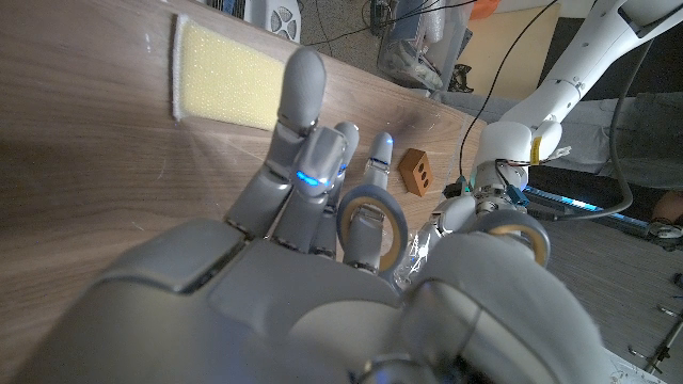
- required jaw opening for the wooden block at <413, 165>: 2.7 in
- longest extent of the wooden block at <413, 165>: 4.5 in
